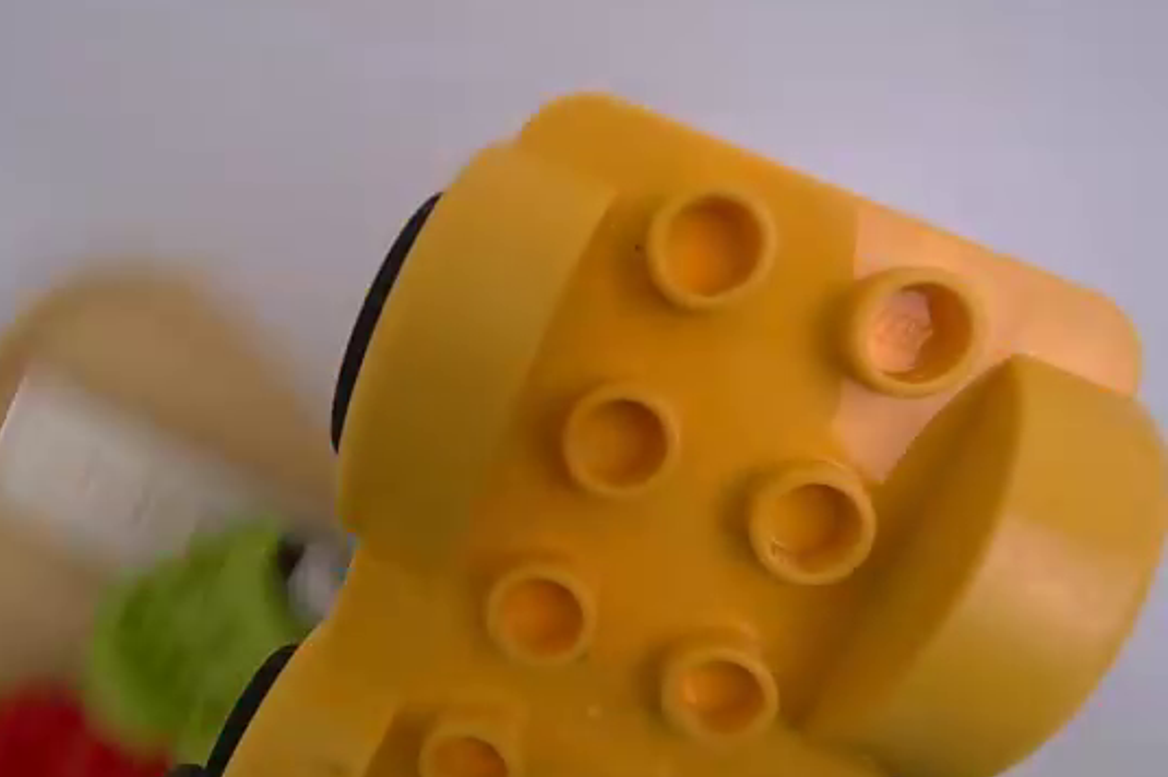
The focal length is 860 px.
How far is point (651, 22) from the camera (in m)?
0.203
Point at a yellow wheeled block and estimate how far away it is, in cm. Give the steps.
Position in the image: (754, 487)
Endpoints: (344, 514), (993, 774)
Size in pixels = sqrt((993 - 344)**2 + (774 - 514)**2) = 699 px
True size ~ 5.4 cm
Distance from the camera = focal length * true size / size in pixels = 860 * 5.4 / 699 = 6.6 cm
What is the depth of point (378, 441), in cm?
6.5
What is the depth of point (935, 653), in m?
0.061
